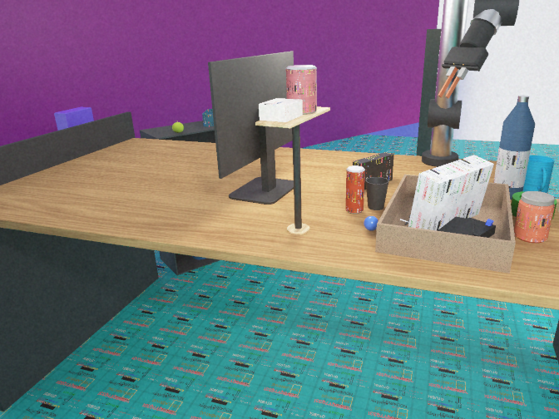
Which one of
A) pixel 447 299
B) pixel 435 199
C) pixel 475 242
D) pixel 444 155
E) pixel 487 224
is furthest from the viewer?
pixel 447 299

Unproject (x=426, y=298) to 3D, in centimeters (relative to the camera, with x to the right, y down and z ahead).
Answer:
(78.5, 47.7, 230.4)

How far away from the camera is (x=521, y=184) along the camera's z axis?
4.311 feet

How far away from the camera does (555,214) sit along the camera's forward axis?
3.998 feet

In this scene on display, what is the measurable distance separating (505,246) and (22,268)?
171.7 centimetres

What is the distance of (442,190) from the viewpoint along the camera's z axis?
1012 millimetres

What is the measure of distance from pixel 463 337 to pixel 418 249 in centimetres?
123.6

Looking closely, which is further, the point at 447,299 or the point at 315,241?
the point at 447,299

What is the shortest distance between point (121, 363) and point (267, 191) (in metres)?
1.111

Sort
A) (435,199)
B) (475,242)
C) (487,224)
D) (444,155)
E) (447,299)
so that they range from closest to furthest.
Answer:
(475,242) → (435,199) → (487,224) → (444,155) → (447,299)

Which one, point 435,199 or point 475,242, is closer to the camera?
point 475,242

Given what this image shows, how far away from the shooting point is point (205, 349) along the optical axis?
2.024m

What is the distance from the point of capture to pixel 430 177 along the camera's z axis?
1.017 meters

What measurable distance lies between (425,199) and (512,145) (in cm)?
44.6

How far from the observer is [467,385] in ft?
5.707

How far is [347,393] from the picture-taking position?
1737 millimetres

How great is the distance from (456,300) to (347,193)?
1.358 m

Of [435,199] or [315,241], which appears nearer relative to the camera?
[435,199]

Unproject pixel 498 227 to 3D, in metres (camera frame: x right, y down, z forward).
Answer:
(0.589, 0.048, 1.149)

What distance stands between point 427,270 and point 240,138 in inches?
25.70

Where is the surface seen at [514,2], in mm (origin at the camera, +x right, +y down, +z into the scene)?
(654, -578, 1187)

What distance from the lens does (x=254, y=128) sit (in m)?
1.364

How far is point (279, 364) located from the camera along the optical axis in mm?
1909
